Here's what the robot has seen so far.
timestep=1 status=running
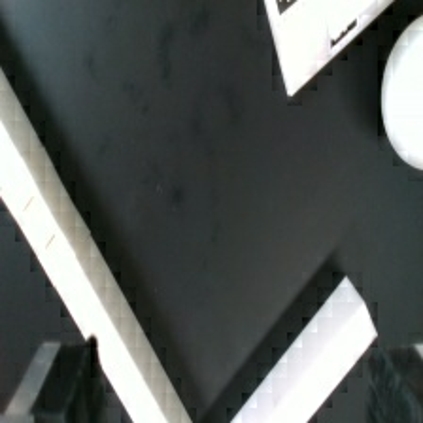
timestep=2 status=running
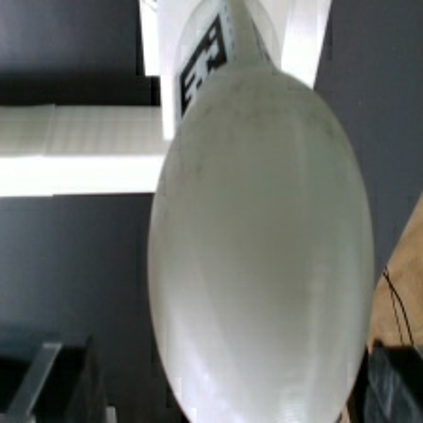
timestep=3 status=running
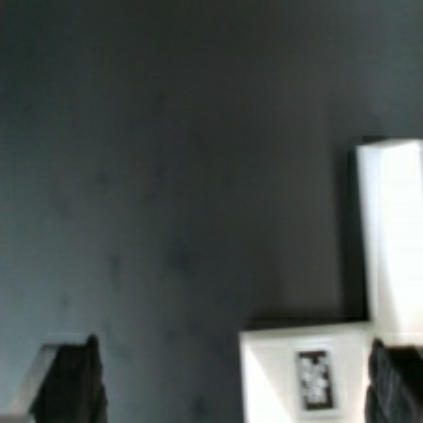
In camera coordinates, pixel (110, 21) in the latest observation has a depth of 8 inches.
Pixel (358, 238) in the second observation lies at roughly 3 inches from the camera.
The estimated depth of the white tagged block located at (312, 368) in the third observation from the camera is 7 inches.
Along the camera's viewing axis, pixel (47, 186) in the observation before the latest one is 8 inches out.
